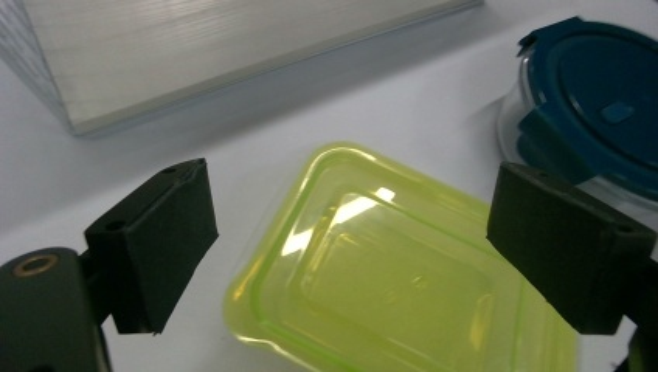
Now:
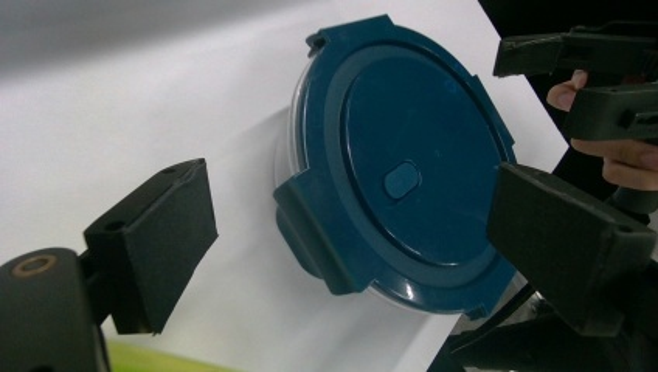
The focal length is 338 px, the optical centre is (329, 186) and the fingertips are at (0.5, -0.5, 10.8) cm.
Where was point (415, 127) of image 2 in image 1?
[619, 81]
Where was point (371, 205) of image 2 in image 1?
[594, 127]
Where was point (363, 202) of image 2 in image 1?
[588, 124]
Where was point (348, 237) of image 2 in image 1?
[581, 142]
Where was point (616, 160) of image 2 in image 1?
out of view
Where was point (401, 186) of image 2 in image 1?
[616, 116]
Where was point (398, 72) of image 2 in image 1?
[595, 49]
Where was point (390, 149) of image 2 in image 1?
[601, 94]
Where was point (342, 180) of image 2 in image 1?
[568, 112]
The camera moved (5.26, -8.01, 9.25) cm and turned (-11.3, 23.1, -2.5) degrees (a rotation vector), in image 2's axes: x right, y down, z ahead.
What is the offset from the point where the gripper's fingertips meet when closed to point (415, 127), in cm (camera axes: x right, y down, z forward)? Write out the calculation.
In image 1: (619, 81)
Lens distortion: small
With the camera's turn undone = (619, 81) rotated by (11.3, -23.1, 2.5) degrees = (451, 43)
Disparity in y = 43 - 127 = -84 px
Pixels from centre = 43 - 186 = -143 px
Depth = (focal length * move down - pixels from centre * move ahead) / disparity = (338 * (-8.01) - (-143) * 9.25) / (-84) = (-2707.38 - (-1322.75)) / (-84) = -1384.63 / (-84) = 16.5 cm
Right of the camera = (x - centre x) * depth / focal length = (415 - 329) * 16.5 / 338 = 4.2 cm
Down from the camera = (y - centre y) * depth / focal length = (127 - 186) * 16.5 / 338 = -2.9 cm
From the fingertips = (right, down, depth) - fingertips = (4.2, -2.9, 16.5) - (0.5, -0.5, 10.8) = (3.7, -2.4, 5.7) cm
Between the fingers? no
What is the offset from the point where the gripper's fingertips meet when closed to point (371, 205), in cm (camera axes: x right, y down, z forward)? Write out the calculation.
In image 1: (594, 127)
Lens distortion: small
With the camera's turn undone = (594, 127) rotated by (11.3, -23.1, 2.5) degrees = (429, 80)
Disparity in y = 80 - 205 = -125 px
Pixels from centre = 80 - 186 = -106 px
Depth = (focal length * move down - pixels from centre * move ahead) / disparity = (338 * (-8.01) - (-106) * 9.25) / (-125) = (-2707.38 - (-980.5)) / (-125) = -1726.88 / (-125) = 13.8 cm
Right of the camera = (x - centre x) * depth / focal length = (371 - 329) * 13.8 / 338 = 1.7 cm
Down from the camera = (y - centre y) * depth / focal length = (205 - 186) * 13.8 / 338 = 0.8 cm
From the fingertips = (right, down, depth) - fingertips = (1.7, 0.8, 13.8) - (0.5, -0.5, 10.8) = (1.2, 1.3, 3.0) cm
Between the fingers? no
